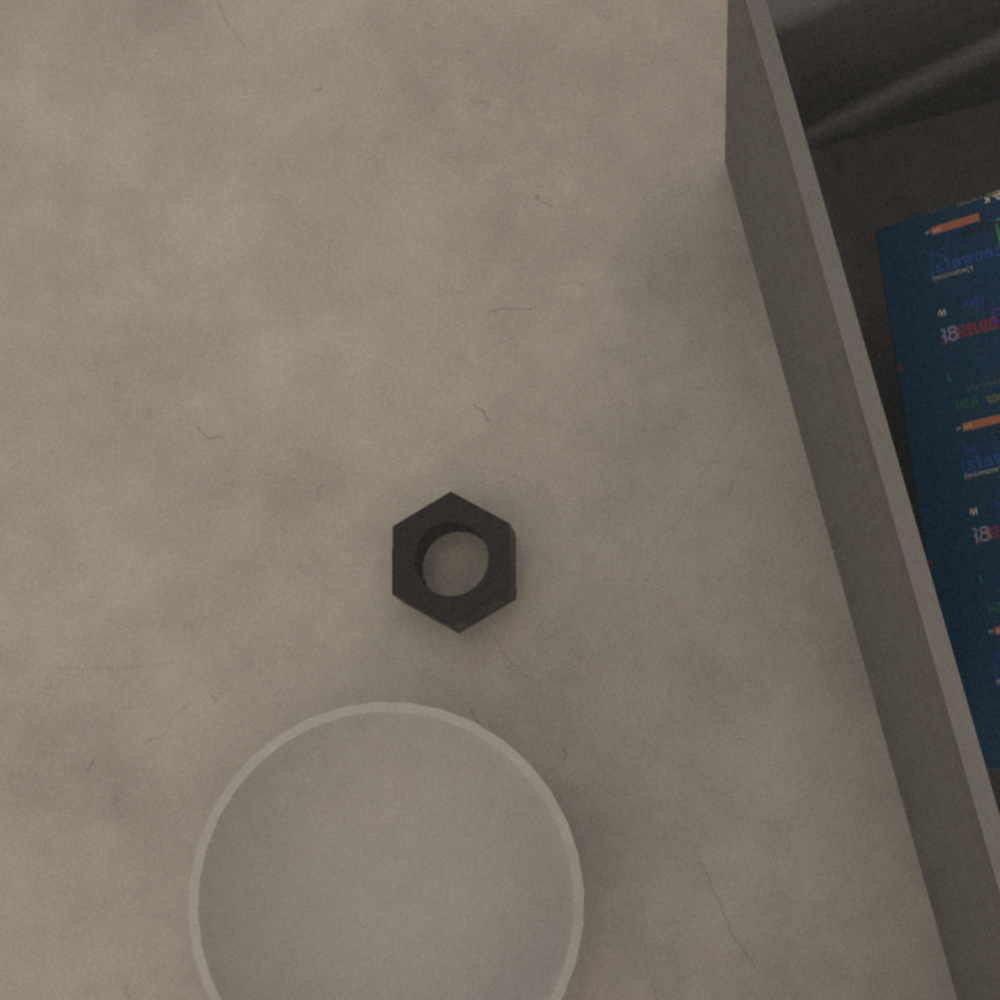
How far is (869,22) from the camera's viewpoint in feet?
1.929

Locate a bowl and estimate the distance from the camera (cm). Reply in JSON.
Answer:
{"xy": [386, 867], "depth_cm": 65.6}

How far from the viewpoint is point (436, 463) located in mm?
682

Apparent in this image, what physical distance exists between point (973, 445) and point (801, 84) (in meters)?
0.133

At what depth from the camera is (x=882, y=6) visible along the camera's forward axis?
0.579 m

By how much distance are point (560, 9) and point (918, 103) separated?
0.426 ft

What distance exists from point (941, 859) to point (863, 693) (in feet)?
0.283

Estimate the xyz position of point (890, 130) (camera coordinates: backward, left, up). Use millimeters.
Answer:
(-683, -132, 125)

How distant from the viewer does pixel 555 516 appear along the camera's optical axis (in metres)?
0.675

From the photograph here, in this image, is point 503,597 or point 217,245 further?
point 217,245

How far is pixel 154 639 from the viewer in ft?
2.237

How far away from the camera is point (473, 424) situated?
26.90 inches

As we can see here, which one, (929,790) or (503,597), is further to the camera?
(503,597)

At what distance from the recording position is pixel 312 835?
65.6cm

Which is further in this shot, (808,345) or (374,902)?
(374,902)

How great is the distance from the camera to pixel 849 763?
65.1cm

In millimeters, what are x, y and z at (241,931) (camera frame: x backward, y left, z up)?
(-637, 81, -136)

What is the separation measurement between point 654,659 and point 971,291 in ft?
0.547
